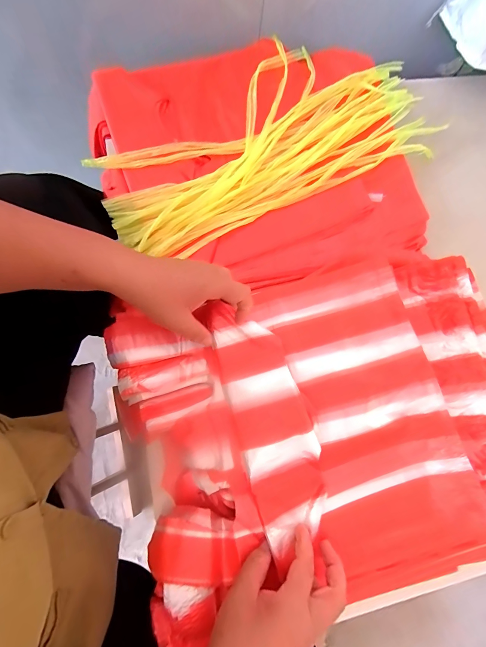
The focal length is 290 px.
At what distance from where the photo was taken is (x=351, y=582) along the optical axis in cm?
34.5

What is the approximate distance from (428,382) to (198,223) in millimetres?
353

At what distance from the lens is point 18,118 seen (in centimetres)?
81.9

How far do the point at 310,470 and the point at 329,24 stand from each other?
756 mm

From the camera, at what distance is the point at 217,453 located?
0.344m

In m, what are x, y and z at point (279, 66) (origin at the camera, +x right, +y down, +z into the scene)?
(0.060, -0.429, 0.489)

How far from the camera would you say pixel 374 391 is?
34.7cm

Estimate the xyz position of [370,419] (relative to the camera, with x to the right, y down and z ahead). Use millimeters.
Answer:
(151, 113, 346)

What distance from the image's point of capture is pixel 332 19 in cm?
53.6

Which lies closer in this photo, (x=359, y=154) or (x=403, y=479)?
(x=403, y=479)

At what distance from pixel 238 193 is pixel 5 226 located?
0.938 ft

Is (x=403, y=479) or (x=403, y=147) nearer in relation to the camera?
(x=403, y=479)

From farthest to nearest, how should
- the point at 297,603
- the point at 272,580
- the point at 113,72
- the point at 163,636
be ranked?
the point at 113,72 → the point at 163,636 → the point at 272,580 → the point at 297,603

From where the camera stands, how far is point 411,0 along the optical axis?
1.738 feet

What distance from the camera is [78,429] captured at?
47.5 centimetres

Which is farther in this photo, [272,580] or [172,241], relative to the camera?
[172,241]

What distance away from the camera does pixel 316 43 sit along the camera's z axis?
0.573 metres

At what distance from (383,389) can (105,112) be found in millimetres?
562

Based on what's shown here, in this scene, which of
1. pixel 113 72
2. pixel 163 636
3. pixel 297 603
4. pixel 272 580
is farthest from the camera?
pixel 113 72

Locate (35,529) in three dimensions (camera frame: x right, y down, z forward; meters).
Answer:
(-0.199, 0.197, 0.280)

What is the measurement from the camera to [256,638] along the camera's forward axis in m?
0.256

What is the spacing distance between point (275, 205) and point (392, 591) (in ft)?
1.831

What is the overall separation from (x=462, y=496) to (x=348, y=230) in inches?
14.66
